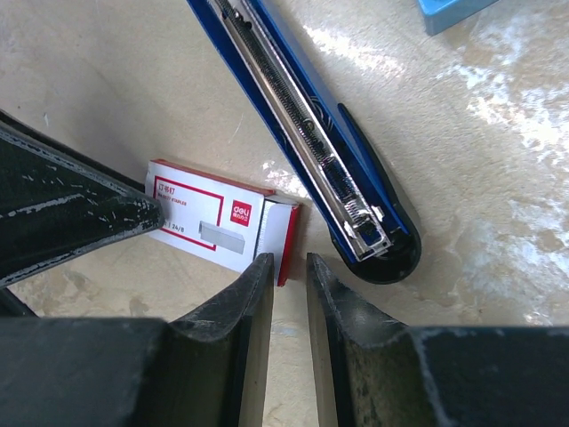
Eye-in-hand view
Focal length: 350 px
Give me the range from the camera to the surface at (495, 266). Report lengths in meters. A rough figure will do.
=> About 0.13 meters.
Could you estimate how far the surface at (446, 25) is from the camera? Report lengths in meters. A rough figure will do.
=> About 0.12 meters from the camera.
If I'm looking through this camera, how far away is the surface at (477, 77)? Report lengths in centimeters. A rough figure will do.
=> 12 centimeters from the camera.
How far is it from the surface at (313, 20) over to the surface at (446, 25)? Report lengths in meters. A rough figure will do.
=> 0.05 meters
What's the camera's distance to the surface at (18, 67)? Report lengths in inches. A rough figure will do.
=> Roughly 9 inches from the viewpoint.
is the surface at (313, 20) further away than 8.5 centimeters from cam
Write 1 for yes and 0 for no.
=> 1
